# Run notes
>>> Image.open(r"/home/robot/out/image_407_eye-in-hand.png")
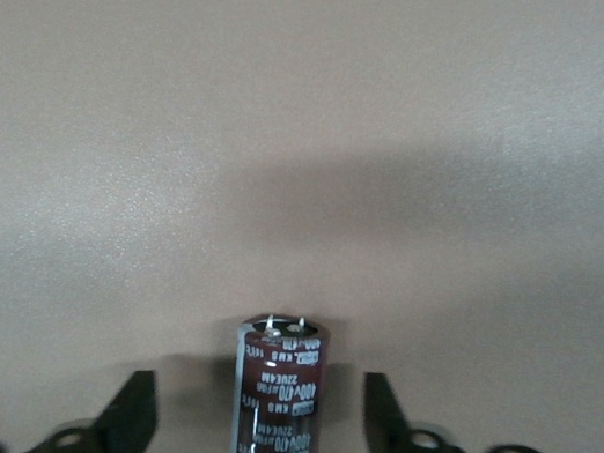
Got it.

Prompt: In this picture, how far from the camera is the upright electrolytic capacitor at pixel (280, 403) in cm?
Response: 13.4 cm

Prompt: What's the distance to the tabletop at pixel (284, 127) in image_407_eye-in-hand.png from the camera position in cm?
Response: 15.9 cm

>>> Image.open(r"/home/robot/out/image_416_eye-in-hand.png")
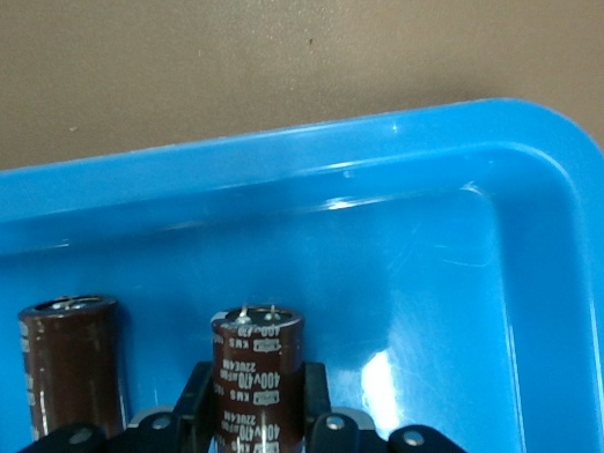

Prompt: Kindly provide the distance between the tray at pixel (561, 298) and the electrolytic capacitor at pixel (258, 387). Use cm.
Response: 10.0 cm

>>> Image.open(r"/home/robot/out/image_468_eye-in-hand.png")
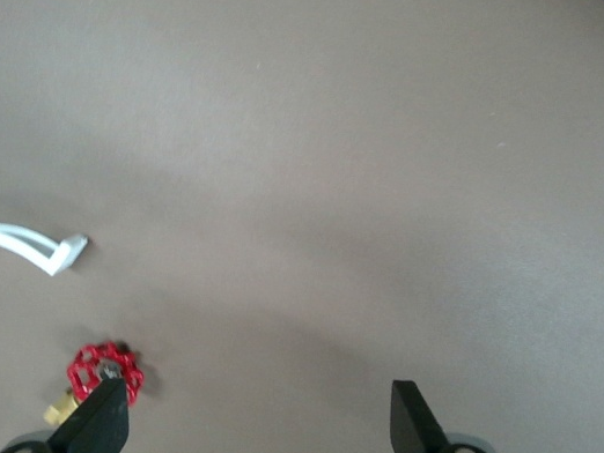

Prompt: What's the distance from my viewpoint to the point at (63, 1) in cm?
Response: 30.6 cm

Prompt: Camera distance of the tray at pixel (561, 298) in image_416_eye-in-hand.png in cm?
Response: 14.5 cm

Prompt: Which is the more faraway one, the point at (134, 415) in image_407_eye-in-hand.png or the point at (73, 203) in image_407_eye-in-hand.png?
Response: the point at (73, 203) in image_407_eye-in-hand.png

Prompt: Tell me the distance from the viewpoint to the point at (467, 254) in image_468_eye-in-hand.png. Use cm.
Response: 32.5 cm

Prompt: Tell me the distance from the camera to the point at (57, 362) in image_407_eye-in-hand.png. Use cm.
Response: 16.3 cm

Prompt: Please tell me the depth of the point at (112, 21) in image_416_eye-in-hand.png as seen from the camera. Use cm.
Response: 15.6 cm

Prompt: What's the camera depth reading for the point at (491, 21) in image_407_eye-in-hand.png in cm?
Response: 15.8 cm

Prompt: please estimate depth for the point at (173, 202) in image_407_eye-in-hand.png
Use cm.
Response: 16.0 cm

